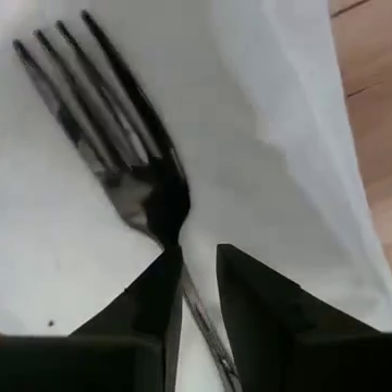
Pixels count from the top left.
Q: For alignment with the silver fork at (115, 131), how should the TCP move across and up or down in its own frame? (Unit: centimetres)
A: 2.6 centimetres to the left, 3.8 centimetres up
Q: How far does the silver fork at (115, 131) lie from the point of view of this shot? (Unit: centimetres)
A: ~10.8 centimetres
